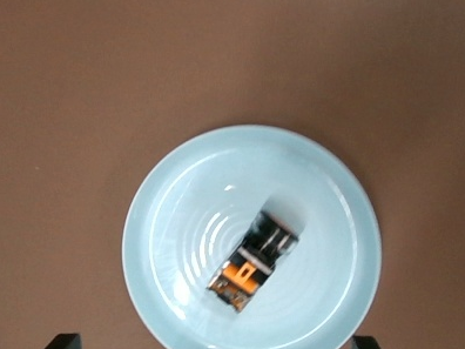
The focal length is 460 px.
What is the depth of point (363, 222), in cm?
32.4
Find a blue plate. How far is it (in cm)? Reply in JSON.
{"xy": [196, 206], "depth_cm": 33.7}
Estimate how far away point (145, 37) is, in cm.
33.4
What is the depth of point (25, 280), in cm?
35.9
